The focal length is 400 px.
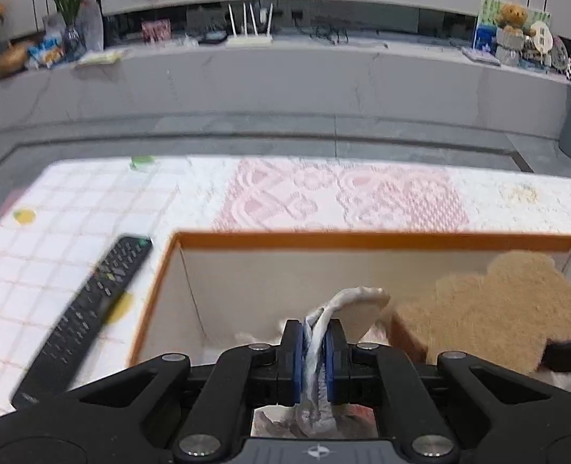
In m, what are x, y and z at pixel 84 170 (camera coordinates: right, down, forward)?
(-0.298, -0.090, 0.529)

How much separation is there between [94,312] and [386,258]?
246 millimetres

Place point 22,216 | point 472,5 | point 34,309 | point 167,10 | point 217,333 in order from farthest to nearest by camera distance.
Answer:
point 167,10 → point 472,5 → point 22,216 → point 34,309 → point 217,333

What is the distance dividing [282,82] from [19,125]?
1.443 m

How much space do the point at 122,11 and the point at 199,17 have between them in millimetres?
421

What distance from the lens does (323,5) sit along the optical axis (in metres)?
1.562

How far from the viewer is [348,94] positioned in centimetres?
155.8

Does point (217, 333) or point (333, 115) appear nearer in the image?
point (217, 333)

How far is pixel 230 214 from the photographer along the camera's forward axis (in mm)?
441

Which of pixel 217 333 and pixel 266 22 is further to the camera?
pixel 266 22

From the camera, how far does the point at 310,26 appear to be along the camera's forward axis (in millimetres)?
1626

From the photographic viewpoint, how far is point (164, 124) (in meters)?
1.613

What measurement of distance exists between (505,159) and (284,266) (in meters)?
1.428

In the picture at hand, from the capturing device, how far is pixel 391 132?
4.954 feet

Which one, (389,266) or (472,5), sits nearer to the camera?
(389,266)

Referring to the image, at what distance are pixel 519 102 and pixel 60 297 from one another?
1779 mm

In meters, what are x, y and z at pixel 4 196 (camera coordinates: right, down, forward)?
(-1.097, -0.140, 1.257)

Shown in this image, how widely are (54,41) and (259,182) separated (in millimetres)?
1808

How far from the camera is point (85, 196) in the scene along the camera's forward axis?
47.6 cm

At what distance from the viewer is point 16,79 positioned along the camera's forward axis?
158.0cm

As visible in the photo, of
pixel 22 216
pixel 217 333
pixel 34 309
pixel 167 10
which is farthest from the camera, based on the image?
pixel 167 10

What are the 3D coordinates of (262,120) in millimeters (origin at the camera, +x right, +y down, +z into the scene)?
(-99, -457, 1597)

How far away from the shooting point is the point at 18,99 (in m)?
1.649
